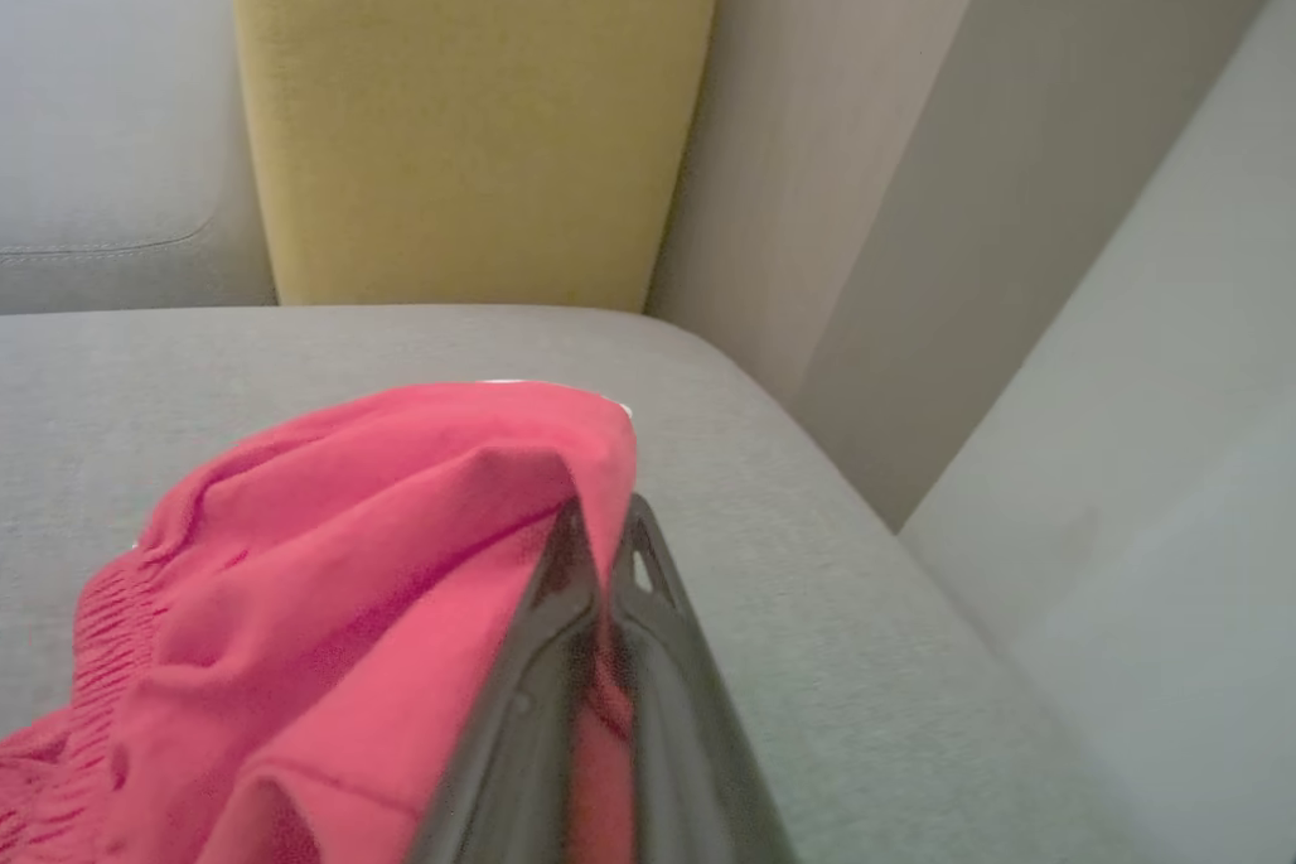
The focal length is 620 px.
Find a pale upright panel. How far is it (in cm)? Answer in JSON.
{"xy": [1113, 337], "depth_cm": 41.5}
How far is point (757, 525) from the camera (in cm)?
26.7
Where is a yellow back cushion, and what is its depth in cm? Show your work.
Position in the image: (472, 124)
Opposite edges: (248, 136), (690, 136)
Size in pixels = 690 − 248 = 442 px
True size ≈ 30.2 cm
Distance from the camera = focal length × true size ÷ size in pixels = 620 × 30.2 ÷ 442 = 42.4 cm
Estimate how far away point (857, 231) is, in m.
0.356
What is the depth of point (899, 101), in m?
0.315
